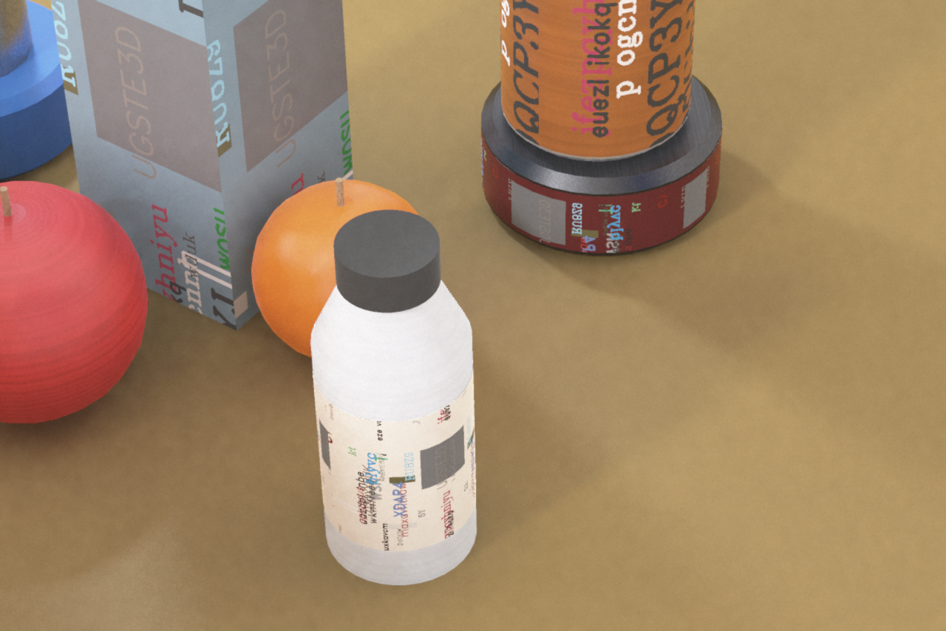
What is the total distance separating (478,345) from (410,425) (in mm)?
128

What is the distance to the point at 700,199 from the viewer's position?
89.3 centimetres

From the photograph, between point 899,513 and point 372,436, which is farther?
point 899,513

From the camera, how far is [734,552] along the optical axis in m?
0.786

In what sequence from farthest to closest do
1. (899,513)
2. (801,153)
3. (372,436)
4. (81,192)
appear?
1. (801,153)
2. (81,192)
3. (899,513)
4. (372,436)

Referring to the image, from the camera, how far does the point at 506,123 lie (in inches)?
35.18

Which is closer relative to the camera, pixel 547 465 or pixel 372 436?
pixel 372 436

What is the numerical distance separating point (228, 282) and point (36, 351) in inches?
3.37

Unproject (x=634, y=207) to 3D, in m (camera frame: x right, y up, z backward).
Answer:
(0.055, 0.037, -0.875)

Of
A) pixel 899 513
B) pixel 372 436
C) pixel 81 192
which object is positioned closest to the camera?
pixel 372 436

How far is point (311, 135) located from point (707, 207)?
14.5 cm

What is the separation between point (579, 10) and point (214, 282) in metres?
0.152

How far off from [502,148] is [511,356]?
0.256 ft

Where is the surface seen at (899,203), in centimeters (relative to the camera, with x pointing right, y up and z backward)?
(15.2, 4.0, -91.2)

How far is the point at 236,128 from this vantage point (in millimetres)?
819

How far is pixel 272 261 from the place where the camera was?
2.706 feet

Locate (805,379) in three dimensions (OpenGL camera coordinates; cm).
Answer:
(11.0, -2.1, -84.4)

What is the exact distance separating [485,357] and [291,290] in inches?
2.94

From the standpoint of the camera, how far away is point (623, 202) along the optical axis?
0.872m

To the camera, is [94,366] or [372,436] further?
[94,366]

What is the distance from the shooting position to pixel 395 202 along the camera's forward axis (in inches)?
32.87

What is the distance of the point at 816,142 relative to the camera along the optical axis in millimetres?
939

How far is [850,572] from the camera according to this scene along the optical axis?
779mm
